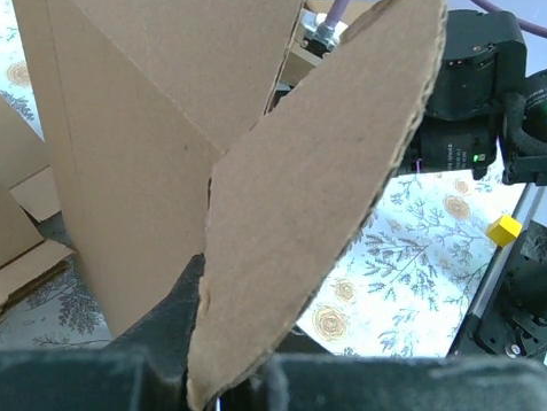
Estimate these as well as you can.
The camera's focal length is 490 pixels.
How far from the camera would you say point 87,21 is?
Roughly 184 millimetres.
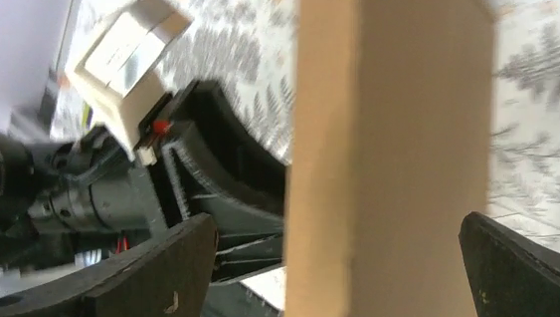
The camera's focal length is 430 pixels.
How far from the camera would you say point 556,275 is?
Roughly 80 millimetres.
